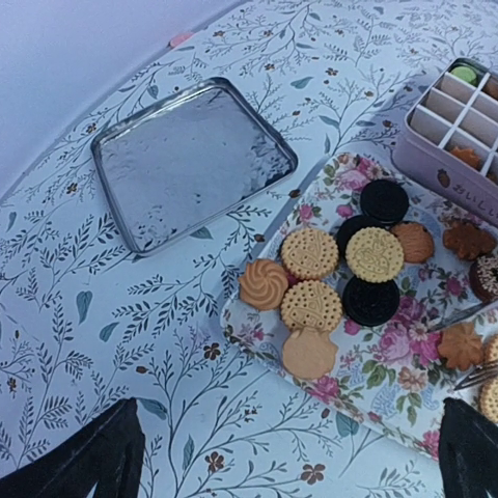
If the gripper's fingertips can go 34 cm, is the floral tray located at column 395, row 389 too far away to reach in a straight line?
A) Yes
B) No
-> B
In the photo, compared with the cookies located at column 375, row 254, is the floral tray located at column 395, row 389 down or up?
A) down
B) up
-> A
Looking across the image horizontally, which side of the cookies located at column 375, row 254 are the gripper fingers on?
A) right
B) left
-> B
